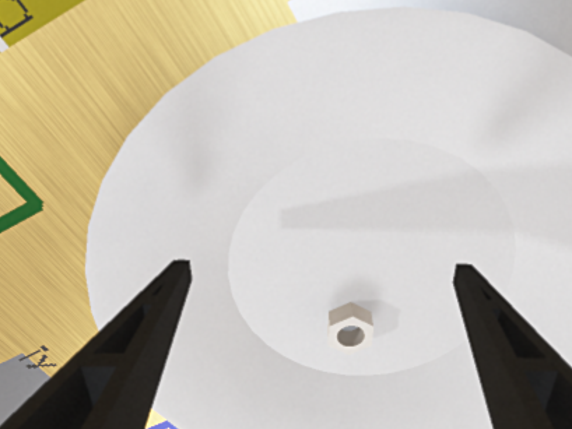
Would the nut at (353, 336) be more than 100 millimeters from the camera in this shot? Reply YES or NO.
YES
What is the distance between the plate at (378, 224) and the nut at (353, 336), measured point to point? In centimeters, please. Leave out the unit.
3.8
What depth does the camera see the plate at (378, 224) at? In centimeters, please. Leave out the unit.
13.4
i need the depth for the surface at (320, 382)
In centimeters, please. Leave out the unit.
16.2
